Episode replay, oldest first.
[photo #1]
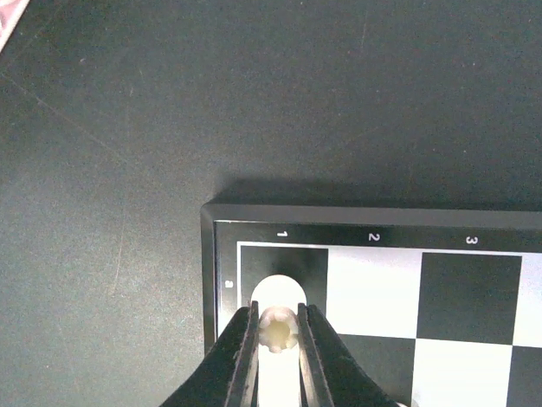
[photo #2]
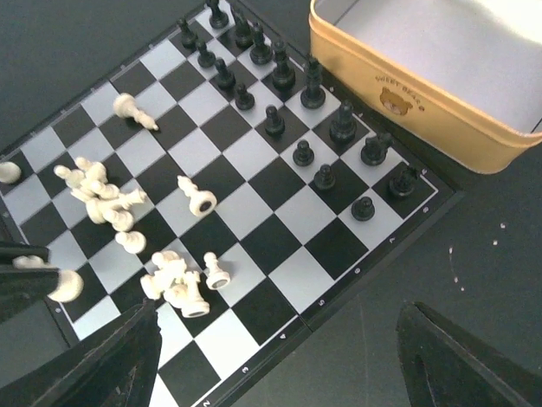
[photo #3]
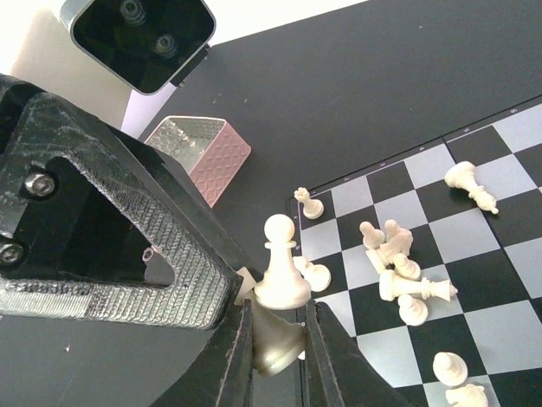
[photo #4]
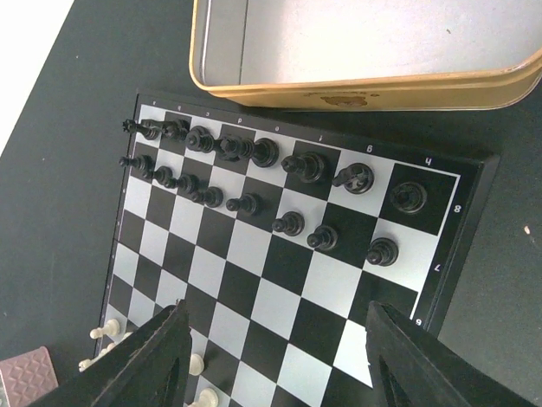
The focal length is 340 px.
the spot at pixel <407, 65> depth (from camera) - 19.3 cm
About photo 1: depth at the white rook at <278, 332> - 8.7 cm
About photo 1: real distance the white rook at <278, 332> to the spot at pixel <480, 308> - 7.5 cm
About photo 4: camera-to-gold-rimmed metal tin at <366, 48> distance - 20.5 cm
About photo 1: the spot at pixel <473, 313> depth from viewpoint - 11.5 cm
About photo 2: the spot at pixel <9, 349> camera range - 24.9 cm
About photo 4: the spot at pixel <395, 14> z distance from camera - 19.6 cm
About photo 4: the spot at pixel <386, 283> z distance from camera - 18.8 cm
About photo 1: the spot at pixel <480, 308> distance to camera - 11.4 cm
